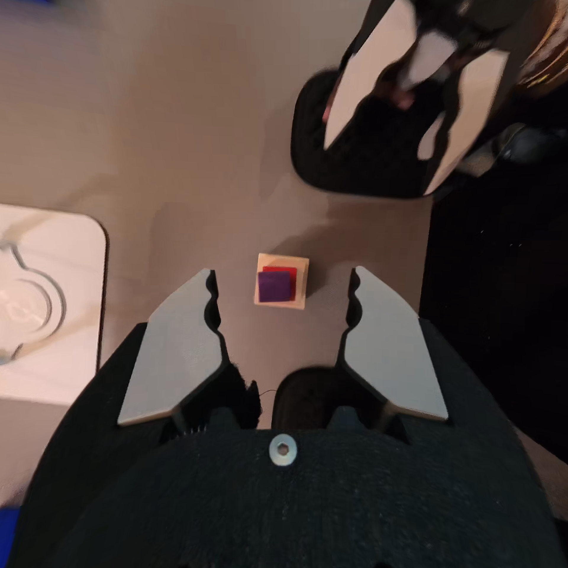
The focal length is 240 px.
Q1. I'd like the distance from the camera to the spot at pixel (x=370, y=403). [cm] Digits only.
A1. 6.6

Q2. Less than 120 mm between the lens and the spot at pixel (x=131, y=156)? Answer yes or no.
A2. No.

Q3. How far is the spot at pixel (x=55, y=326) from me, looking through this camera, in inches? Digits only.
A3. 11.1

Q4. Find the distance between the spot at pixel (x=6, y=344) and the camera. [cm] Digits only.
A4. 28.2

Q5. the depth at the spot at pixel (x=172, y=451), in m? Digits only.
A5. 0.050

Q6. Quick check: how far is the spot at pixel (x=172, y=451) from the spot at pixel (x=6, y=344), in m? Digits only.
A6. 0.384

